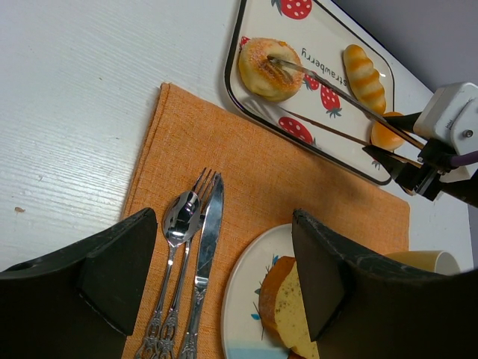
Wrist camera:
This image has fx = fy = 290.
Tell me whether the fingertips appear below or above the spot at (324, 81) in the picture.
below
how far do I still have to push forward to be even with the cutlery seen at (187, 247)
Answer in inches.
2.0 in
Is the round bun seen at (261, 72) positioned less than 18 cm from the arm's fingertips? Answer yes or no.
no
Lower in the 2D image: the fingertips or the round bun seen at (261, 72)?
the fingertips
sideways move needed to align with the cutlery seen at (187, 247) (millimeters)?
left 41 mm
